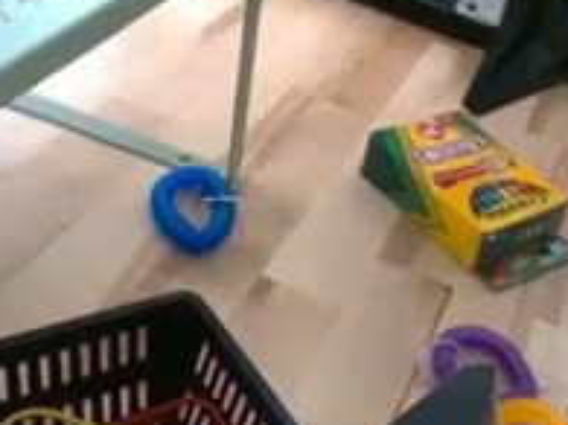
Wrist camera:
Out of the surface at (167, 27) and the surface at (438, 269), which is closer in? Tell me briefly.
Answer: It looks like the surface at (438, 269) is nearer.
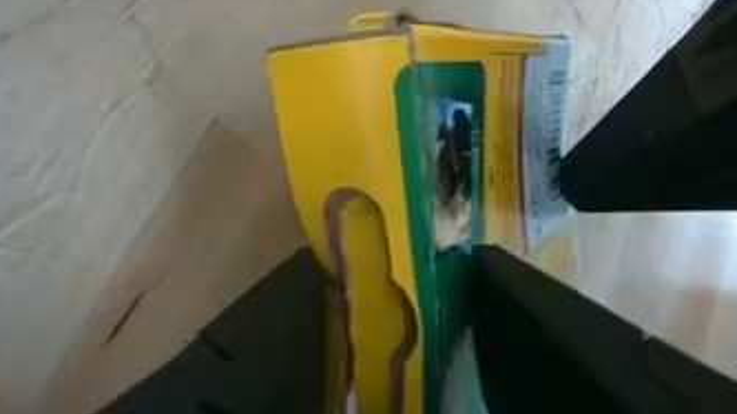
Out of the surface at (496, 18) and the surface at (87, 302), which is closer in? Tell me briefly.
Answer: It looks like the surface at (87, 302) is nearer.
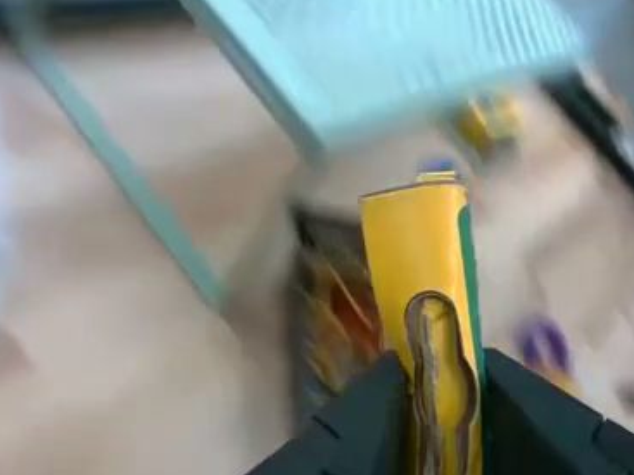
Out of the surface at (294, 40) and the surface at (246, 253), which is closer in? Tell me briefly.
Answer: It looks like the surface at (294, 40) is nearer.
